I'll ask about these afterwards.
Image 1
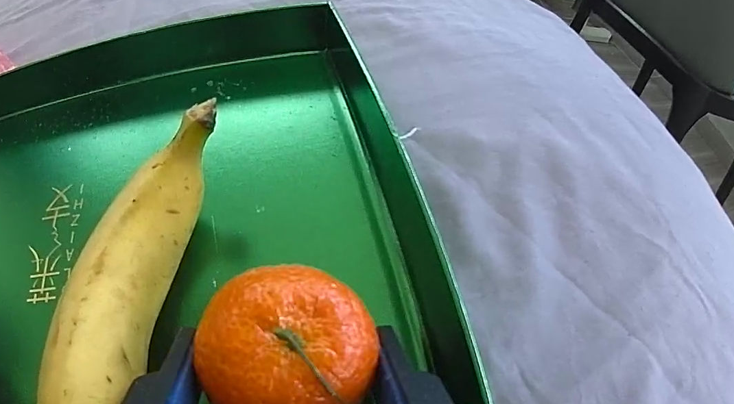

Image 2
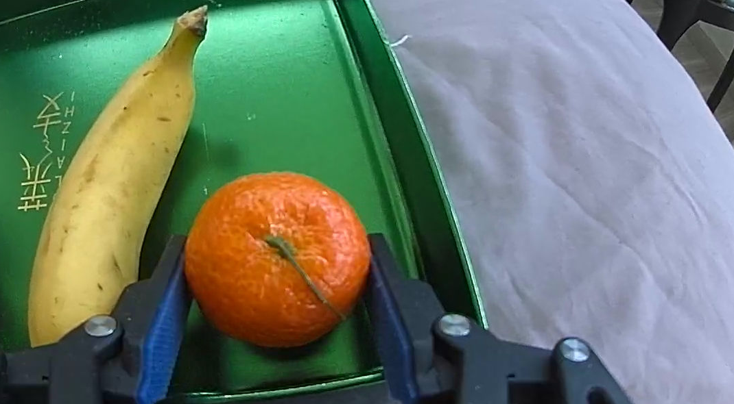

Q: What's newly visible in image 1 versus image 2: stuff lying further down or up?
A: Up
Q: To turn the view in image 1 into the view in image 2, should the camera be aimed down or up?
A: Down
